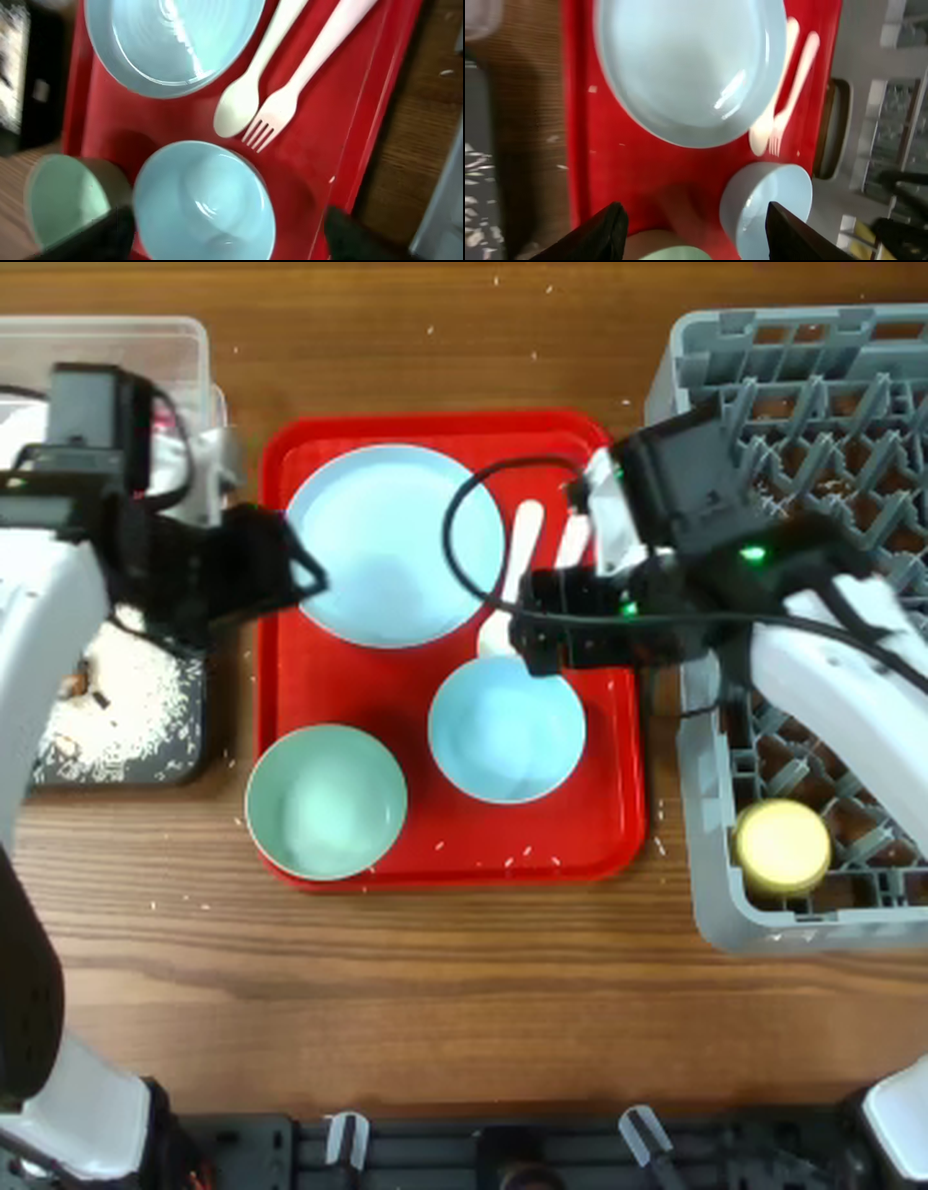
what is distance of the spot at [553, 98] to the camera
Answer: 16.7 centimetres
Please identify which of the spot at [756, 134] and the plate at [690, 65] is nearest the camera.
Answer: The plate at [690, 65]
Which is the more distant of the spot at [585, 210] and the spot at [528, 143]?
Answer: The spot at [585, 210]
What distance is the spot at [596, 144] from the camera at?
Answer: 18.7 centimetres
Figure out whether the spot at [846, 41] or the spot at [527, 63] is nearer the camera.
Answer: The spot at [527, 63]
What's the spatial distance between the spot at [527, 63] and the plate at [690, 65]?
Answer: 12.2 centimetres
